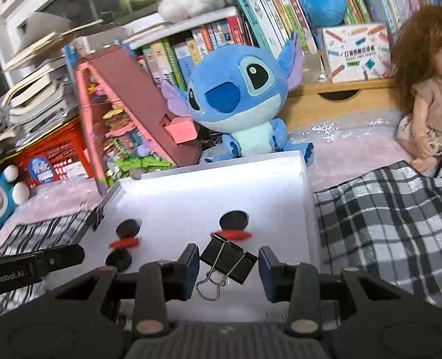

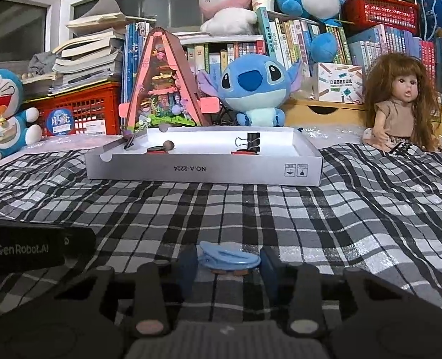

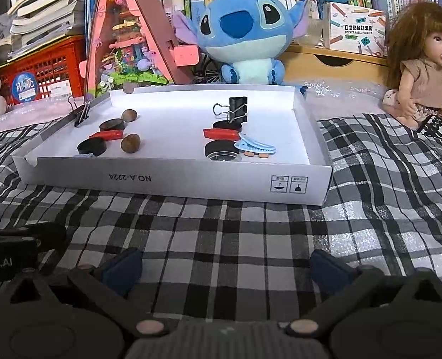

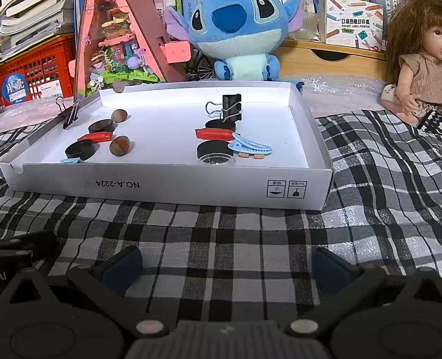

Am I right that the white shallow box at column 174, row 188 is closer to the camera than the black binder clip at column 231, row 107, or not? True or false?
True
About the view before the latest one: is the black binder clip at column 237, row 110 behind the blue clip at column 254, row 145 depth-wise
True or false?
True
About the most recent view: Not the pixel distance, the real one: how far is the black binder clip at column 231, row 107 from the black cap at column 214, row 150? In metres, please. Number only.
0.081
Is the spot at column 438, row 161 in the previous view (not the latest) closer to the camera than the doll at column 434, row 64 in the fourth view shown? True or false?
True
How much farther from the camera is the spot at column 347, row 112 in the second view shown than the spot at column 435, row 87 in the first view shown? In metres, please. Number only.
0.302
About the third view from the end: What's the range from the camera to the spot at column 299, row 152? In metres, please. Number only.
0.427
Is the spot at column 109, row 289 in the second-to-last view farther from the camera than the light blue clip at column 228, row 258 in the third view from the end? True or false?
False
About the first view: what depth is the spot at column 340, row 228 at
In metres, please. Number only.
0.251
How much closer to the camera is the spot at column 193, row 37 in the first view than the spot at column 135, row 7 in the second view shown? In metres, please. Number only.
0.375
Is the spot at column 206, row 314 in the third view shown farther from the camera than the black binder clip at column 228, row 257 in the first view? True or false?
False
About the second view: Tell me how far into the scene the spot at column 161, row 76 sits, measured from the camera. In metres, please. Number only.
0.514
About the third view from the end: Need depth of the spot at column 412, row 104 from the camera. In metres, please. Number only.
0.456
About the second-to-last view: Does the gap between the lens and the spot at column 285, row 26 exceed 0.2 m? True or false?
True
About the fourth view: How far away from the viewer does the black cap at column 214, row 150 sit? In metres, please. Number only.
0.243
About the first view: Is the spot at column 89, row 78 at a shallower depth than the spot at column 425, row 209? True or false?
False
